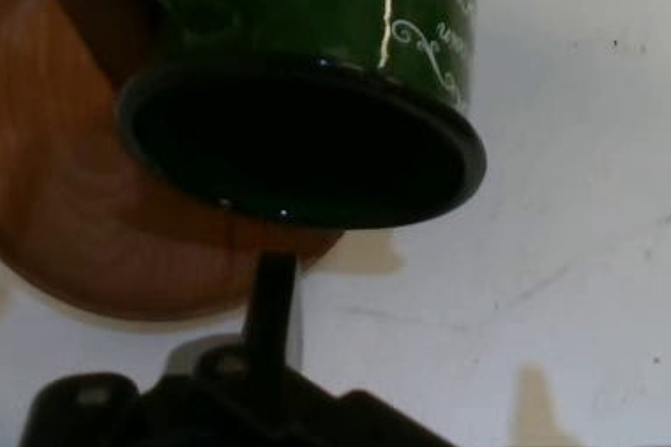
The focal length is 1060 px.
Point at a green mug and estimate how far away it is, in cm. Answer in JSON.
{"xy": [366, 60], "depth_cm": 22.8}
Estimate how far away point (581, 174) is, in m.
0.359
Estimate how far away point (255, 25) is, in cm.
23.2
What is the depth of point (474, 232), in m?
0.354
